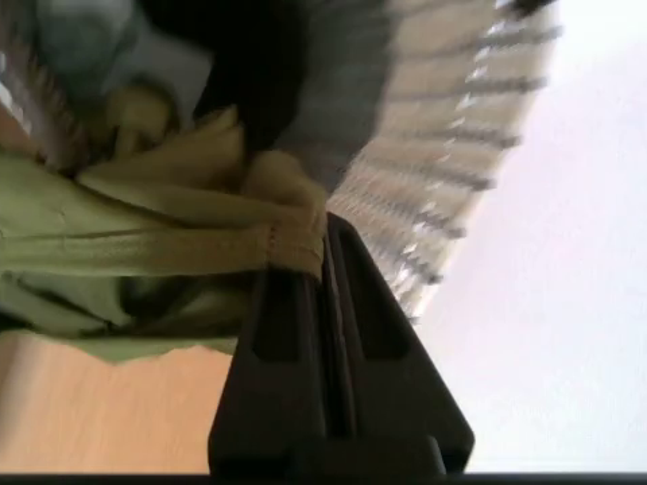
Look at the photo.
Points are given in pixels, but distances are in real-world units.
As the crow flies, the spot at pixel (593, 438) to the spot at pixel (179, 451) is 58 cm.
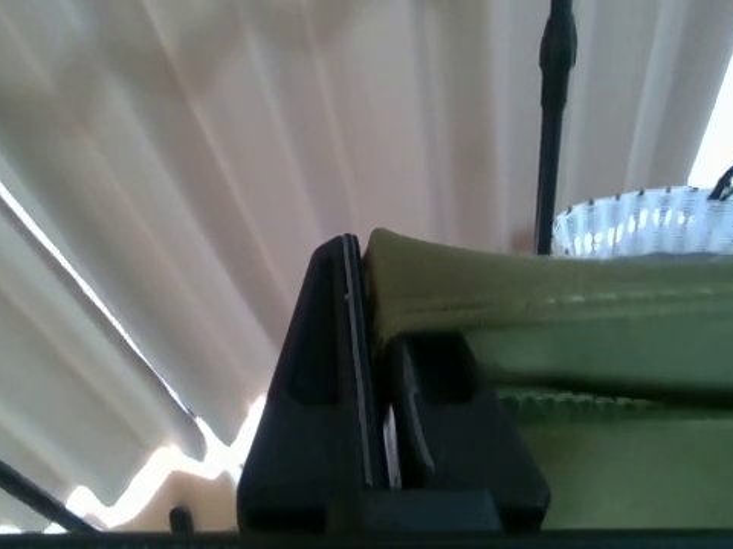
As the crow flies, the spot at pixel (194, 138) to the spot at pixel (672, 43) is 95 cm.
